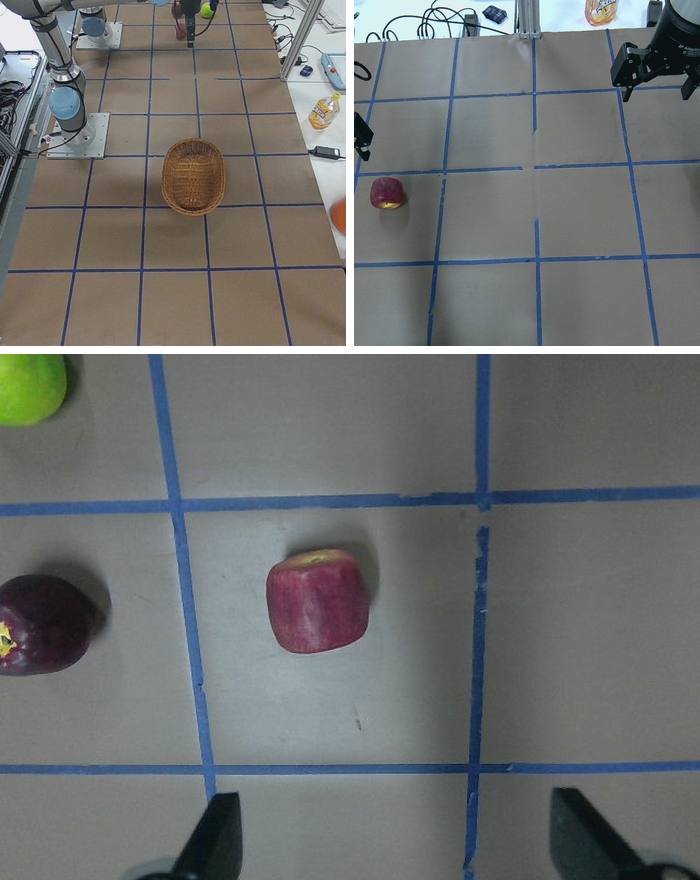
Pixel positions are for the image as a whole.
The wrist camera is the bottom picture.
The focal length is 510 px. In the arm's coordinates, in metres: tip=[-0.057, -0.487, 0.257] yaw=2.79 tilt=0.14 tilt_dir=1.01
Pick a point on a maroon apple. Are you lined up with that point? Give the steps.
Maroon apple: pixel (38, 626)
Going straight down, the gripper lands at: (378, 610)
Error right in the picture ≈ -0.242 m
Error up in the picture ≈ 0.008 m (measured in the arm's xy plane; from this camera angle, the point appears below the landing spot)
Picture right, in the arm's axes = (cos(yaw), sin(yaw)) = (cos(2.79), sin(2.79)) = (-0.939, 0.344)
Picture up, in the arm's axes = (-sin(yaw), cos(yaw)) = (-0.344, -0.939)
Move = error right × picture right + error up × picture up = -0.242 × (-0.939, 0.344) + 0.008 × (-0.344, -0.939) = (0.224, -0.091) m
New position = tip + move = (-0.057, -0.487) + (0.224, -0.091) = (0.167, -0.578) m
Length of the move = √(0.224² + (-0.091)²) = 0.242 m
Lined up (within 0.02 m)? 0.242 ≥ 0.02, so no
